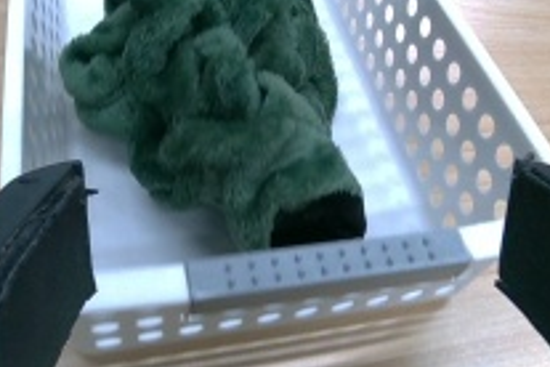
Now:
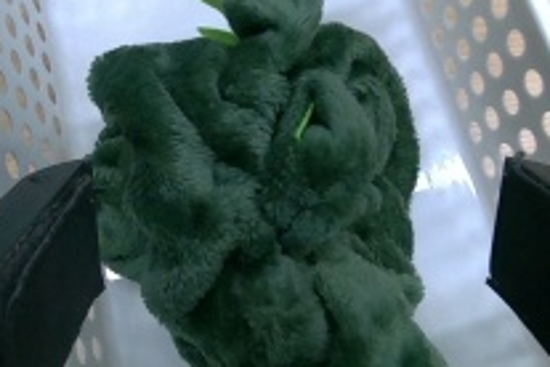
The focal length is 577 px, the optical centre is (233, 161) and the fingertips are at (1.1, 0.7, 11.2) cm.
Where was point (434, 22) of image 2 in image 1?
[358, 33]
